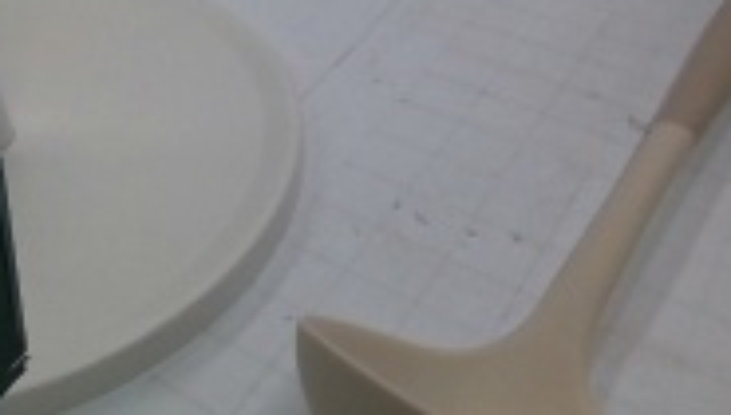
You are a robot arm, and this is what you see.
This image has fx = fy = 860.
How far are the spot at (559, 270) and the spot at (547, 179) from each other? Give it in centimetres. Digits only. 4.0
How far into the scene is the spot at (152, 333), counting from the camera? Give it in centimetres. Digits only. 22.8
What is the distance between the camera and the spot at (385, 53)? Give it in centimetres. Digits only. 33.7
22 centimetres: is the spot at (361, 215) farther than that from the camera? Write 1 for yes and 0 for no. 1
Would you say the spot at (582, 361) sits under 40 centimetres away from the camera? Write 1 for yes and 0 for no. 1
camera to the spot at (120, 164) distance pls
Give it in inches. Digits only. 10.7
